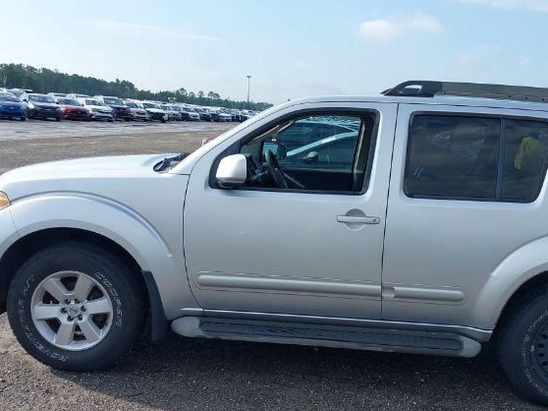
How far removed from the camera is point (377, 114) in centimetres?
449

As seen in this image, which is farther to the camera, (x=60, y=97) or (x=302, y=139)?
(x=60, y=97)

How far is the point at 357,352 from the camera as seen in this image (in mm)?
5187

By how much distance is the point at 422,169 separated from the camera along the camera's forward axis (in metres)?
4.36

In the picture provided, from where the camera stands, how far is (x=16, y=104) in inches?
1628

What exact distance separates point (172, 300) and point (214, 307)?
27cm

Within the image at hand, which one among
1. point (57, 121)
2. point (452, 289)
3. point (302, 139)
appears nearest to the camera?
point (452, 289)

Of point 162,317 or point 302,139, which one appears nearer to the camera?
point 162,317

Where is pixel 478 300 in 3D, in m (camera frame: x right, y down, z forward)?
(1.25, 0.58, 4.23)

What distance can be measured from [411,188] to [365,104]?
0.63 m

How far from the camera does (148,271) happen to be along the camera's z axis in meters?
4.53

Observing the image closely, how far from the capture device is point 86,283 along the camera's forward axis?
461cm

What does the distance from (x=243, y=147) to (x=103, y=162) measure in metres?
1.02

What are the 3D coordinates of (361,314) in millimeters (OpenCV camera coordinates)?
(550, 680, 4394)

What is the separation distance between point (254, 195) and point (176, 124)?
57649 mm

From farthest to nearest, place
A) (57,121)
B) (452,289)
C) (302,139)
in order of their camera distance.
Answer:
(57,121)
(302,139)
(452,289)

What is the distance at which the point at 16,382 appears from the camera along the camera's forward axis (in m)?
4.49

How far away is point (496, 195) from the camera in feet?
14.0

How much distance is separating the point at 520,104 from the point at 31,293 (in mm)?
3332

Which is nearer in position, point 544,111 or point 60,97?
point 544,111

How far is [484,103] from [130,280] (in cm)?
252

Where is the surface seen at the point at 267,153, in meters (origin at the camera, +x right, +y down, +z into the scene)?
(-0.04, -0.37, 5.08)

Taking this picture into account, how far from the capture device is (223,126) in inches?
2632
